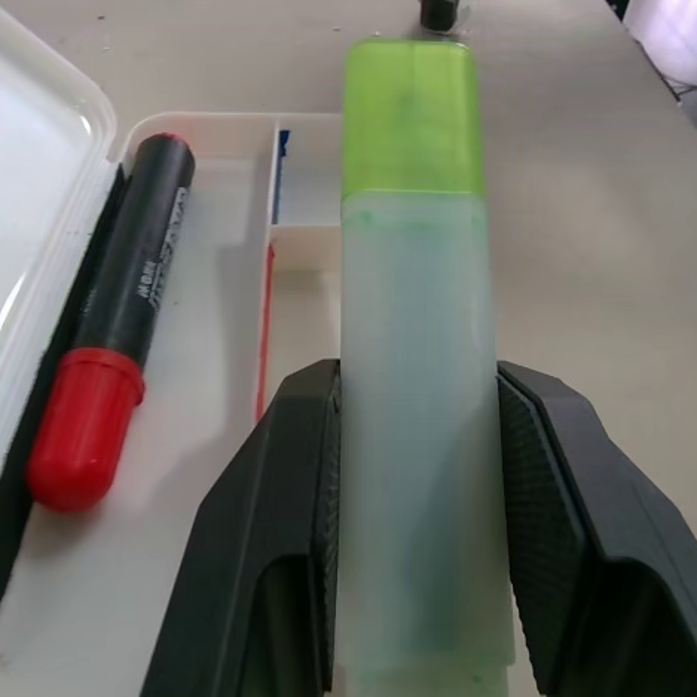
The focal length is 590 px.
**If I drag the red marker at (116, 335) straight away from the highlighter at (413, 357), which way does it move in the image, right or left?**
left

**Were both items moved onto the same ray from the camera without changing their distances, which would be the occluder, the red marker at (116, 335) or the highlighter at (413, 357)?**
the highlighter

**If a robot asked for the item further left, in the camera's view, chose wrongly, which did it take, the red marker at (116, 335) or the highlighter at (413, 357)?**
the highlighter

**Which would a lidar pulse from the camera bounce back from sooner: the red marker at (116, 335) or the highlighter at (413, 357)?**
the highlighter

